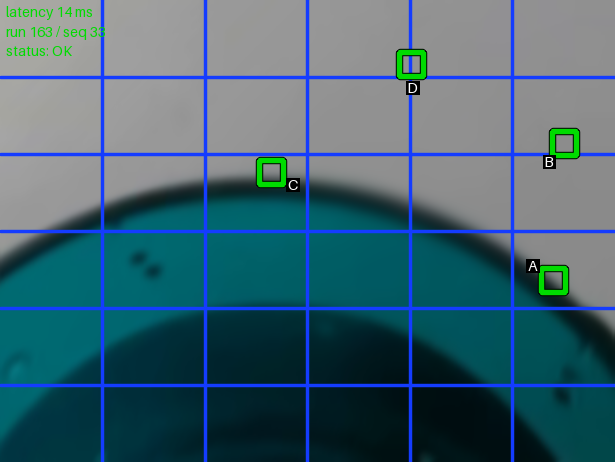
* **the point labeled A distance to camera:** 32.9 cm.
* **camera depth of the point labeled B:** 34.3 cm.
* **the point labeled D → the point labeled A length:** 8.1 cm.
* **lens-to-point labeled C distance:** 34.4 cm.
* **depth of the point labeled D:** 35.3 cm.
